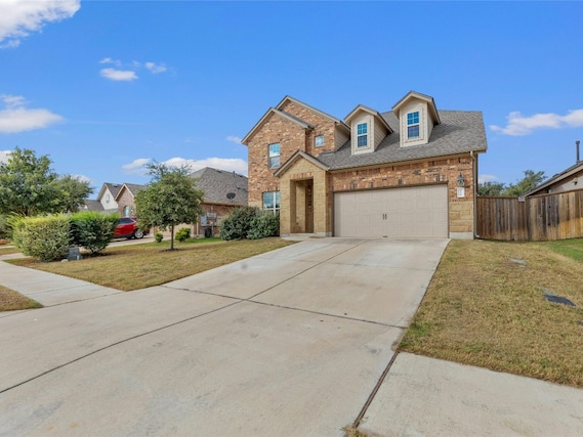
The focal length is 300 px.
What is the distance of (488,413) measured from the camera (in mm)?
2226

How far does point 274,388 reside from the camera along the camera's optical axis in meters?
2.69

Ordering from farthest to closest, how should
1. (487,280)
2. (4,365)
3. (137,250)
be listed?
(137,250) → (487,280) → (4,365)

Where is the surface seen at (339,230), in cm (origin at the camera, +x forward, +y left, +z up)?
(1416, -234, -59)

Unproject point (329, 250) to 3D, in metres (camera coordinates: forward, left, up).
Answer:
(9.97, -1.30, -1.07)

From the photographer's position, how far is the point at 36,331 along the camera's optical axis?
4.37 m

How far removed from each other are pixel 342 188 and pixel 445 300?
970cm

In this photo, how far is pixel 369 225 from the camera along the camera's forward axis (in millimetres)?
13440

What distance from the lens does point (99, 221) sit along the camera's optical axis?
1355 cm

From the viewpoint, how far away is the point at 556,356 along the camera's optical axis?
2968 mm

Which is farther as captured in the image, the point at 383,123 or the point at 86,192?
the point at 86,192

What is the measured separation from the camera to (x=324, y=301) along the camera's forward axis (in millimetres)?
5203

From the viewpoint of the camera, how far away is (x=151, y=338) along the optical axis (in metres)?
3.91

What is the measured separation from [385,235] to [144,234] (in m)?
20.2

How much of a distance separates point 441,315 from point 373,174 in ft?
32.5

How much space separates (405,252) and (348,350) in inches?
239

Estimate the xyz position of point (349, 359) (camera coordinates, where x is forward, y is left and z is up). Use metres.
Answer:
(3.16, -0.63, -1.52)

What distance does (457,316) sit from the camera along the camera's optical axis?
13.6ft

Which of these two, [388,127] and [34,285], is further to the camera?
[388,127]

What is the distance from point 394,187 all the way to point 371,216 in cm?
165

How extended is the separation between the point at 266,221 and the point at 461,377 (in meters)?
13.3

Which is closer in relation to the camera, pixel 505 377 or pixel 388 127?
pixel 505 377

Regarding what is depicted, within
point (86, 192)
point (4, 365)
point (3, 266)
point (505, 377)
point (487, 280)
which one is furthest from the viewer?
point (86, 192)
